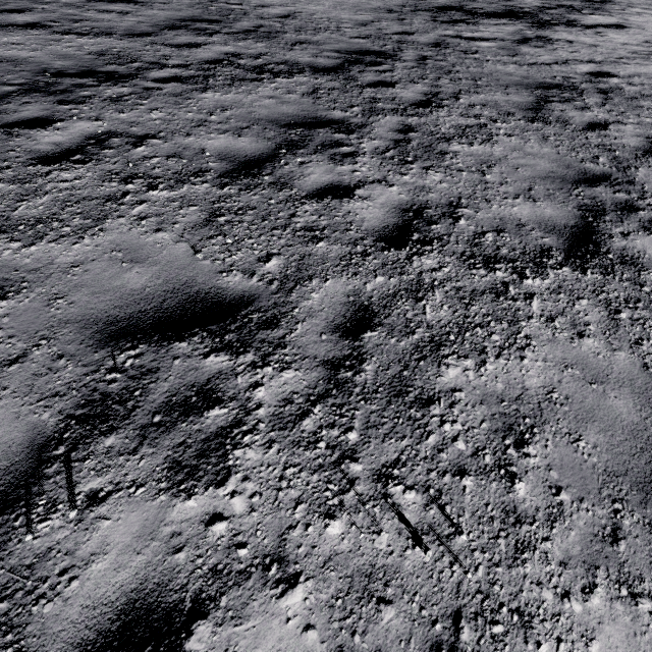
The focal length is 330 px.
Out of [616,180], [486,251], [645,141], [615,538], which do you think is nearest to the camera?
[615,538]

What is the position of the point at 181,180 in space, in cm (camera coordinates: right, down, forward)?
(-169, -170, 382)

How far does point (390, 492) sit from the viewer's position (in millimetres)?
2021

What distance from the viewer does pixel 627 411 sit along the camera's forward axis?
8.27 ft

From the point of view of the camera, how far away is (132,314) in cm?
262

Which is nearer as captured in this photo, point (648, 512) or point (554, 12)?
point (648, 512)

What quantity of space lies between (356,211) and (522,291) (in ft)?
6.40

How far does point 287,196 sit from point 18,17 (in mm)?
8405

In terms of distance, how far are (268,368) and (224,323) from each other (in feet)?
1.83

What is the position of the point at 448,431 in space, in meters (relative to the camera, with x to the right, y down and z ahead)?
(0.86, 0.74, 2.29)

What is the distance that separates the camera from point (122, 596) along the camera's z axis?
1636 mm

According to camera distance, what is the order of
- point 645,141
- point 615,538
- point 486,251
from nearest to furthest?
point 615,538
point 486,251
point 645,141

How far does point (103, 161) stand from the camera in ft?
12.8

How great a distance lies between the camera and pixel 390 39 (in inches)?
333

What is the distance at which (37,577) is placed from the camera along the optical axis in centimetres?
165

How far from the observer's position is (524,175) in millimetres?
4699

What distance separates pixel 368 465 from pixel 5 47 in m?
9.26

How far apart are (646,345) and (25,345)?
5.12 m

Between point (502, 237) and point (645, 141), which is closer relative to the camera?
point (502, 237)

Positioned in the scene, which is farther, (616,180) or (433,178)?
(616,180)

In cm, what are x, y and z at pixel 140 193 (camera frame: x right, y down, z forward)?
(-205, -147, 360)

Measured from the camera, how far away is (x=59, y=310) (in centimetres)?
258

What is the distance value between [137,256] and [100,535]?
2236 millimetres
